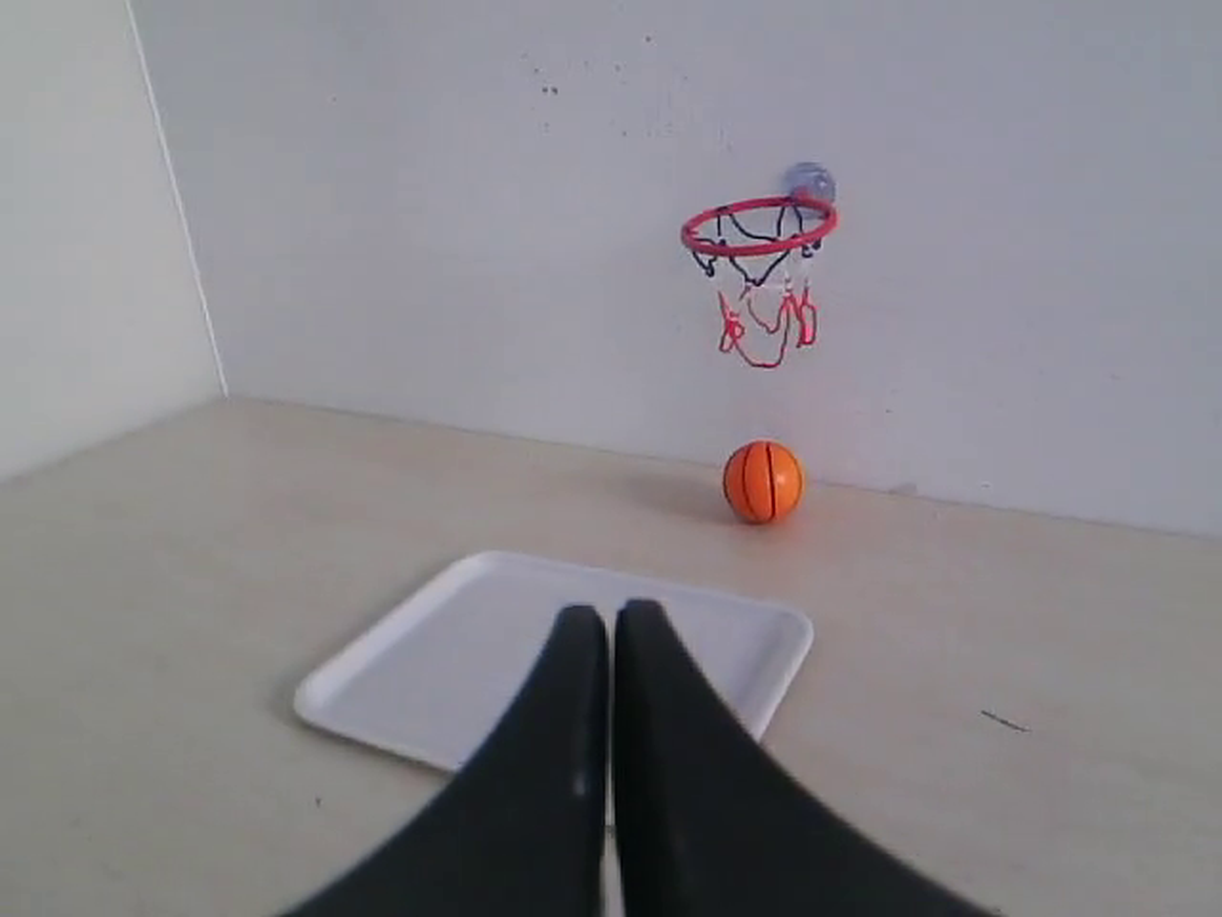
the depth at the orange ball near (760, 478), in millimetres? Roughly 704 millimetres.
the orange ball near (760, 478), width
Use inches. It measures about 2.3 inches.
